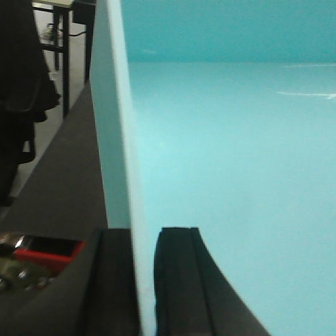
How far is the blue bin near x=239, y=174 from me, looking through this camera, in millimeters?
Approximately 223 mm.

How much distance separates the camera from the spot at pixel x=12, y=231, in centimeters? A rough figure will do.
Approximately 56 cm.

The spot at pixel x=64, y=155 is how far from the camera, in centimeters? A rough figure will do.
Approximately 77 cm.

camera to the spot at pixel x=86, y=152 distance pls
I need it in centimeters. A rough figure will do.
Approximately 78 cm.

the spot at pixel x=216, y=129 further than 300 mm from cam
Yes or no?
No.

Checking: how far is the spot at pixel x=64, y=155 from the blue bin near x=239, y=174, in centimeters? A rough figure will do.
Approximately 61 cm.

